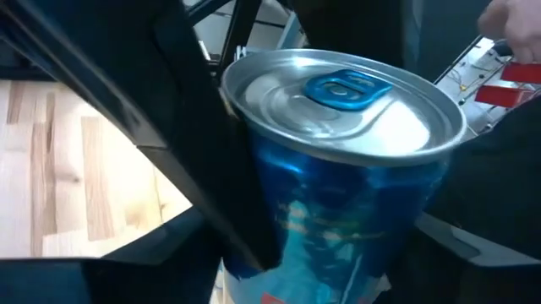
Compute the depth of the point at 342,233 in camera coordinates. In centimeters, please.
=> Approximately 7 cm
What is the depth value of the point at 393,95 (centimeters)?
=> Approximately 8 cm
what depth is the point at 19,178 at
In centimeters, please.
=> Approximately 35 cm
the depth at the point at 116,223 (centimeters)?
=> Approximately 36 cm
From where this photo was taken, how far away is the point at 281,162 (centimeters)?
=> Approximately 6 cm
What's the distance to the point at 419,189 from the camera position (centimeters)?
=> Approximately 6 cm
What depth would a depth sensor at the camera report for the point at 297,186 (centimeters)?
=> Approximately 6 cm
How far are the point at 297,186 and the point at 19,178 from each other (centimeters)?
=> Approximately 44 cm
